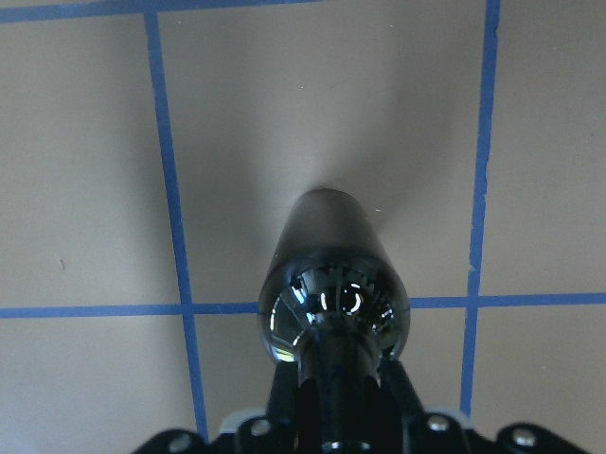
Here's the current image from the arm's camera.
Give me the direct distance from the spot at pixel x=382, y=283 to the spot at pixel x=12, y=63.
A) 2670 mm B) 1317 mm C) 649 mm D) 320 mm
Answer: D
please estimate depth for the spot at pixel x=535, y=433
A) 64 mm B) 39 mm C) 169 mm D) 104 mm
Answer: D
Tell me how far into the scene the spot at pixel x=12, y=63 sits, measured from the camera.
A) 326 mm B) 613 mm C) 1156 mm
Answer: A
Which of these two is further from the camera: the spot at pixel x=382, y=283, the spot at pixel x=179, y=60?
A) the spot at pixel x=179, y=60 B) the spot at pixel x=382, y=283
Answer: A
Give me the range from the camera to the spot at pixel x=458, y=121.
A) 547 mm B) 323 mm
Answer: B
